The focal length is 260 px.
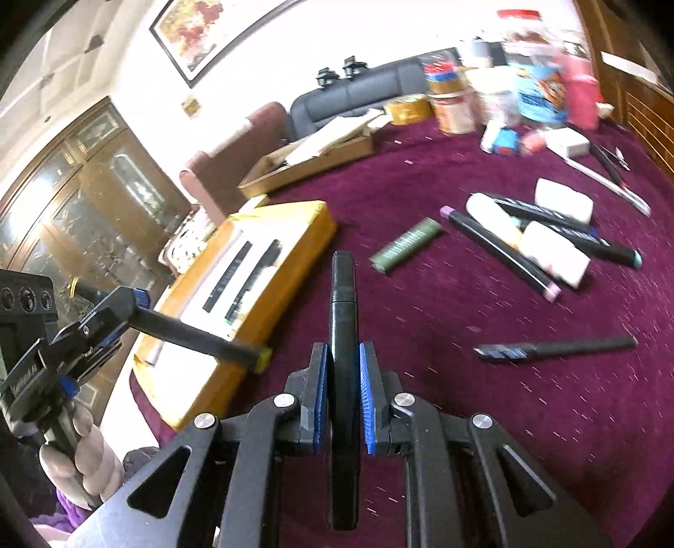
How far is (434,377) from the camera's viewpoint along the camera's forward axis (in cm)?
16.8

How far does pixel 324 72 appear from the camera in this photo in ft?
4.198

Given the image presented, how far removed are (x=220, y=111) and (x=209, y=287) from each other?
229.7 centimetres

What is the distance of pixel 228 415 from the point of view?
8.60 inches

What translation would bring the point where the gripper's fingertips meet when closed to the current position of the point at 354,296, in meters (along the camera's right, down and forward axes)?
(0.007, -0.031, 0.001)

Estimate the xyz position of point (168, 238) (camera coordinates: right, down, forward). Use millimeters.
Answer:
(-2169, -600, 2755)

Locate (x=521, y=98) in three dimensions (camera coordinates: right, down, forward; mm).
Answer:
(302, -310, 261)

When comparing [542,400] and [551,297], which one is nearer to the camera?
[542,400]

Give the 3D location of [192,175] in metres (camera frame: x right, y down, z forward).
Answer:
(-0.798, -0.598, 1.164)

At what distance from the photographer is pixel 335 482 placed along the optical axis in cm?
8.2

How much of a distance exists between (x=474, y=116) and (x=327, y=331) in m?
0.422

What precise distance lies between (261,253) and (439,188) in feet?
0.867

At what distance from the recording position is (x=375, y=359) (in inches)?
4.07

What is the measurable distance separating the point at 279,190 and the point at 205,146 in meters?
1.120

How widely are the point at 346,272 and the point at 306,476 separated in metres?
0.154

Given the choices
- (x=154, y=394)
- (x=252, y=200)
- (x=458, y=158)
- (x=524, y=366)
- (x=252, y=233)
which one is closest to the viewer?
(x=524, y=366)

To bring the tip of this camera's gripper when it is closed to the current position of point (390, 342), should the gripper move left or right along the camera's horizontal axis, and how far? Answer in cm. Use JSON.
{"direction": "right", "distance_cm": 4.0}

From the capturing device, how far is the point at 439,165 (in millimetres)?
331

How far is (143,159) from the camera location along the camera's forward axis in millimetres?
2290

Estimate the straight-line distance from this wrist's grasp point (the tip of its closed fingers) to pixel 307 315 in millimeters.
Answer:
136

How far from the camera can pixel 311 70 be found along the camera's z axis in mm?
1331

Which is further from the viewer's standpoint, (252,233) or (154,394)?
(252,233)

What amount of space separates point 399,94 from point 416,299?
56.47 inches

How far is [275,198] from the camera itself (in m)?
0.507

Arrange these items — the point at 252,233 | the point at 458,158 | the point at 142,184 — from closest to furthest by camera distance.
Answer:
the point at 458,158, the point at 252,233, the point at 142,184

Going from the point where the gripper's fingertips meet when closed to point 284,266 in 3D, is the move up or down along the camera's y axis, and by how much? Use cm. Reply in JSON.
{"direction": "up", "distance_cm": 5.7}

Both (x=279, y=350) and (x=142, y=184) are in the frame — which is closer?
(x=279, y=350)
